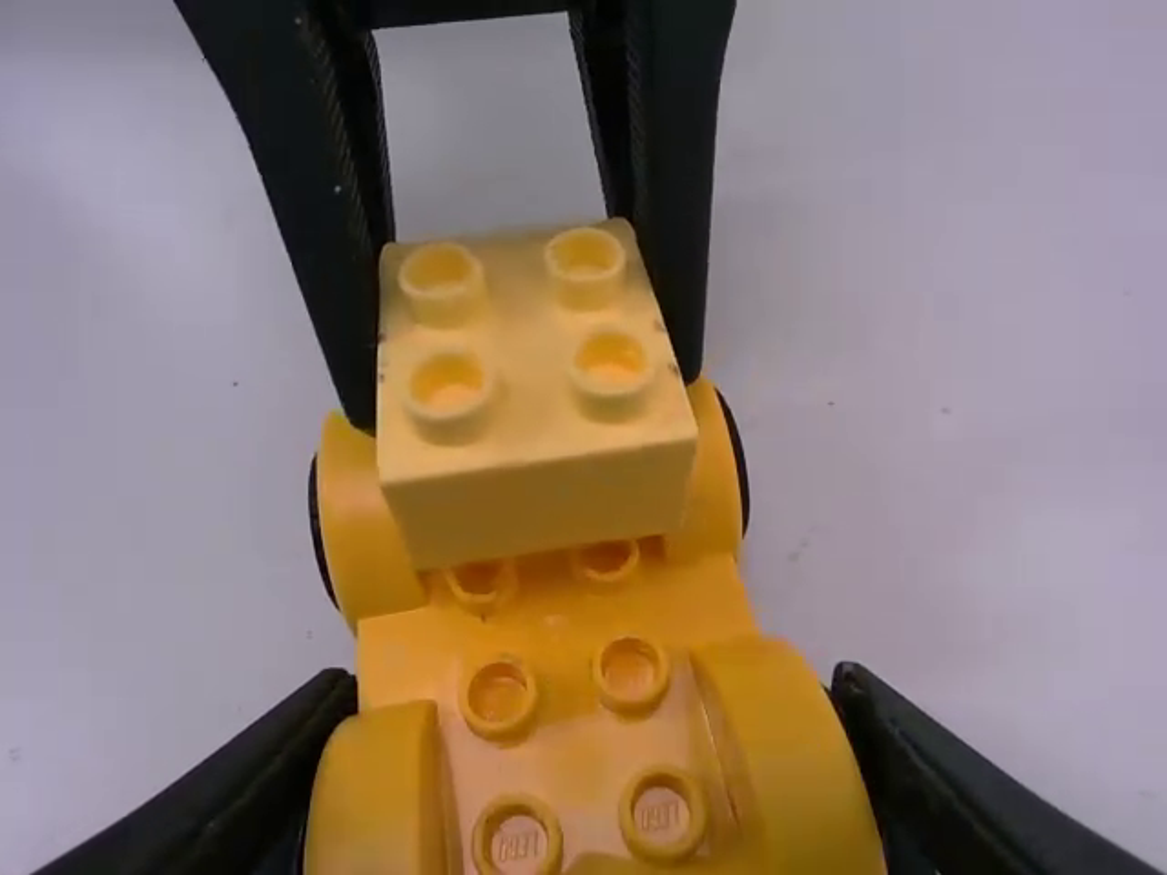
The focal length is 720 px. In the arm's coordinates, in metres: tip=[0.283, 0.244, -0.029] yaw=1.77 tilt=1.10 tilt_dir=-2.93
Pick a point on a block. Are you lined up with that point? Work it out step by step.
Block: pixel (537, 429)
Where the gripper would land if it went straight down: (590, 708)
Error right in the image ≈ -0.004 m
Error up in the image ≈ 0.015 m
Image right, in the arm's axes = (cos(yaw), sin(yaw)) = (cos(1.77), sin(1.77)) = (-0.198, 0.980)
Image up, in the arm's axes = (-sin(yaw), cos(yaw)) = (-0.980, -0.198)
Move = error right × image right + error up × image up = -0.004 × (-0.198, 0.980) + 0.015 × (-0.980, -0.198) = (-0.014, -0.007) m
New position = tip + move = (0.283, 0.244) + (-0.014, -0.007) = (0.269, 0.237) m
Distance to move = √((-0.014)² + (-0.007)²) = 0.016 m
Lined up (within 0.02 m)? 0.016 < 0.02, so yes
